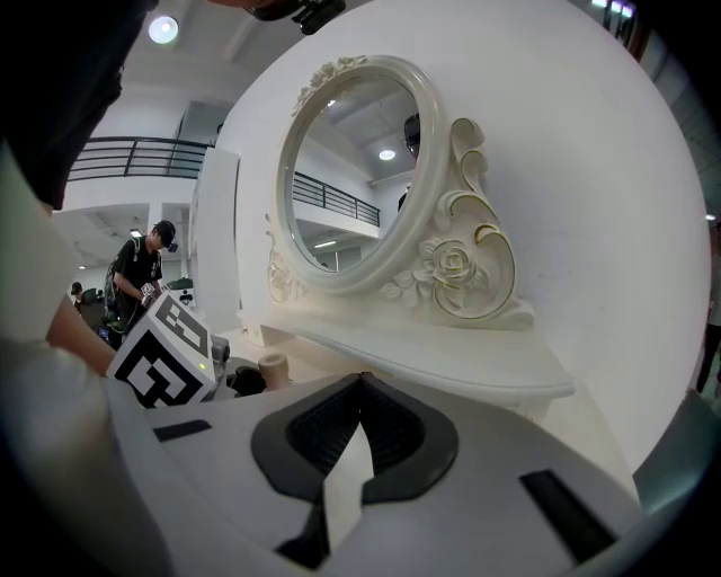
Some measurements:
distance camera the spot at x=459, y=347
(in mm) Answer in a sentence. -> The z-distance from the camera to the spot at x=459, y=347 is 187 millimeters.
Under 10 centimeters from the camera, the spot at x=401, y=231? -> no
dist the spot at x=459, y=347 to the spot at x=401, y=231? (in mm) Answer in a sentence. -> The distance from the spot at x=459, y=347 to the spot at x=401, y=231 is 183 millimeters.
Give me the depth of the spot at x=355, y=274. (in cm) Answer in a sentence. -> The estimated depth of the spot at x=355, y=274 from the camera is 32 centimeters.
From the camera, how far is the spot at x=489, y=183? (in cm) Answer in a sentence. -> The spot at x=489, y=183 has a depth from the camera of 19 centimeters.
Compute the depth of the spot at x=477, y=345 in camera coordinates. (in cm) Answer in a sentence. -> The spot at x=477, y=345 appears at a camera distance of 18 centimeters.
